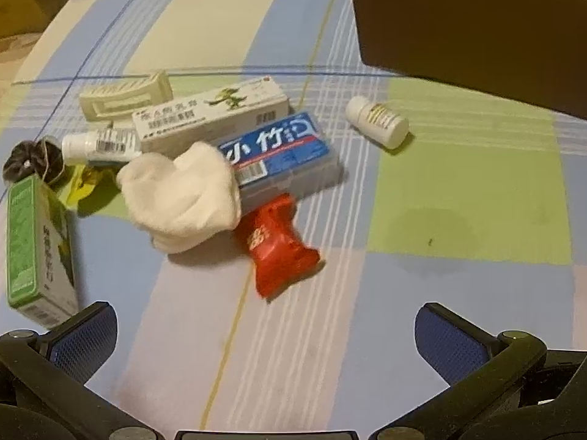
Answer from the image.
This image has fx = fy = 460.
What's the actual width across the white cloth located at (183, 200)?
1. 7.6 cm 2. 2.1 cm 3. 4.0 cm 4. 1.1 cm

1

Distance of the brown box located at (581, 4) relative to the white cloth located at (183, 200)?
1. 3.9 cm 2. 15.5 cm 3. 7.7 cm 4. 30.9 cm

4

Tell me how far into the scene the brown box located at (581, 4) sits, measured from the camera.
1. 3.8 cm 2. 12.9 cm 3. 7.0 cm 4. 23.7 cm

4

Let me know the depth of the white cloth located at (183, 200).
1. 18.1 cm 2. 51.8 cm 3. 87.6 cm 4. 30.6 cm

4

